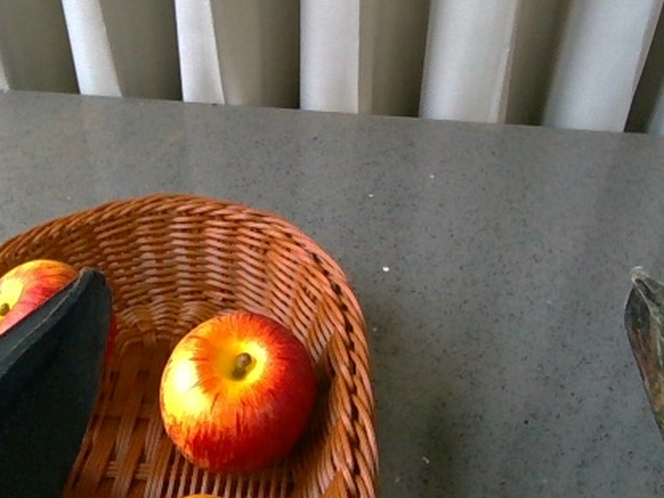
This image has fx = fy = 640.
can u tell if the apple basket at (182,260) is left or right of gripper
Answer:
Left.
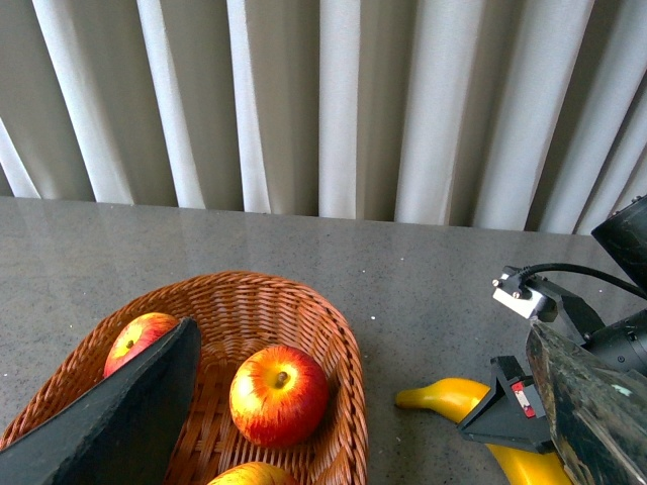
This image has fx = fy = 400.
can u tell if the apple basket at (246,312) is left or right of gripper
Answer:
Left.
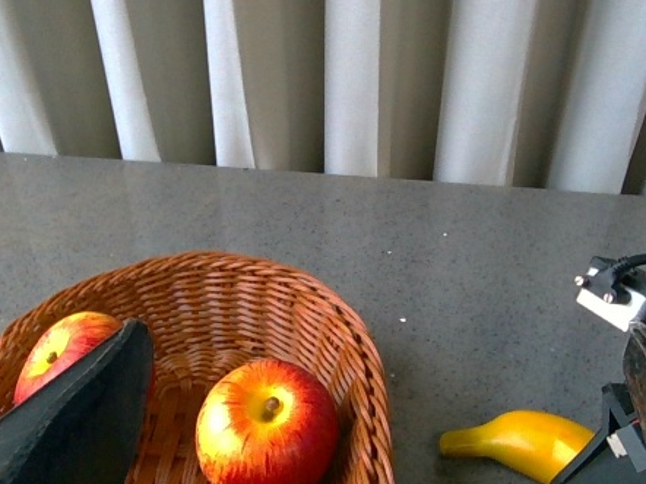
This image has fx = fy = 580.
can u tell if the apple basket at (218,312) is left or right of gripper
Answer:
Left.
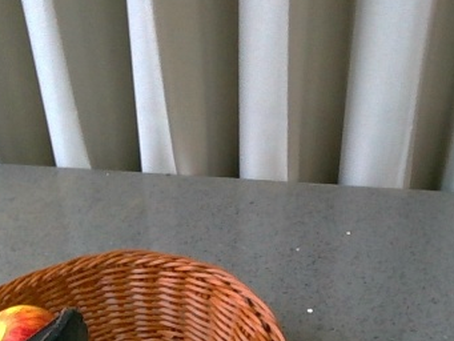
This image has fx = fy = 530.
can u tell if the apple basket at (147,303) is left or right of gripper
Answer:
Left.
